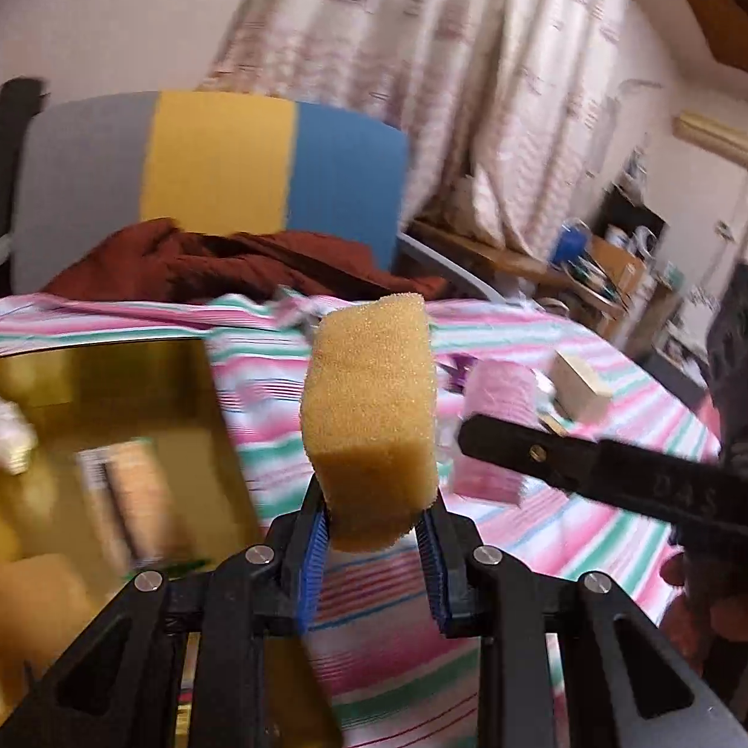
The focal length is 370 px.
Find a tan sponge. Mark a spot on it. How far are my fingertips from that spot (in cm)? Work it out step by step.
Where the fingertips would meet: at (371, 481), depth ≈ 13.1 cm
Tan sponge: at (372, 389), depth ≈ 9.9 cm
Forward = object depth - fingertip depth = 9.9 - 13.1 = -3.2 cm
Right of the fingertips ≈ 0.0 cm
Down from the fingertips ≈ -3.3 cm
Straight-line distance = sqrt(forward^2 + right^2 + down^2) = sqrt((-3.2)^2 + 0.0^2 + (-3.3)^2) = 4.6 cm
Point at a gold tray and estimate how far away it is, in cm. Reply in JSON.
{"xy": [86, 395], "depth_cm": 23.7}
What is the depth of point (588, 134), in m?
1.323
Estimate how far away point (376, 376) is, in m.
0.102
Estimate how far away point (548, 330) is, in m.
0.690
